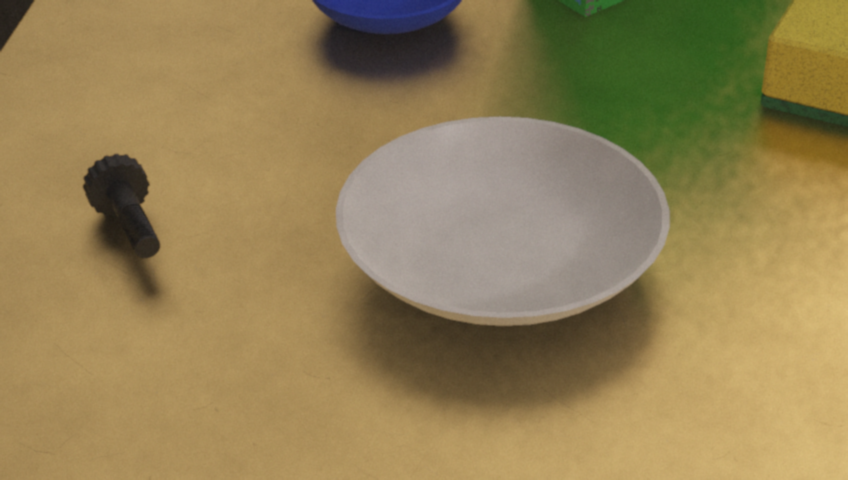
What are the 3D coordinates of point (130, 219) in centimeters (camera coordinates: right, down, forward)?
(-12.9, -0.9, 73.1)

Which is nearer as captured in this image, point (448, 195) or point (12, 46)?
point (448, 195)

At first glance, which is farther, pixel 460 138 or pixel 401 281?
pixel 460 138

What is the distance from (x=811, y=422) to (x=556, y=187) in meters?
0.171

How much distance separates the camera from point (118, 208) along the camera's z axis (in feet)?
2.425

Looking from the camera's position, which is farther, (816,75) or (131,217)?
(816,75)

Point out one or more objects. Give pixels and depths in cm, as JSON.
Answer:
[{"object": "bowl", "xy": [502, 219], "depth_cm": 75.2}]

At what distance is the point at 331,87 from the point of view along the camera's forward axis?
84.8 centimetres

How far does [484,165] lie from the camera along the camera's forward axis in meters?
0.769

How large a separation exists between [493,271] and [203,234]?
13.4 cm

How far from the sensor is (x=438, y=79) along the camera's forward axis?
2.797ft

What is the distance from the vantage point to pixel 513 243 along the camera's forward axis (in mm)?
738

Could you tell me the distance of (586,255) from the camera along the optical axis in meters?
0.730

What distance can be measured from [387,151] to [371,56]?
13.1 centimetres

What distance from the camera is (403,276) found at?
2.347 ft

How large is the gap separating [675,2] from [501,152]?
0.195 m

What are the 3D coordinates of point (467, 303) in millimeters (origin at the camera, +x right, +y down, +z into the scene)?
(18, 27, 706)

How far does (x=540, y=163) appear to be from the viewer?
76.7cm
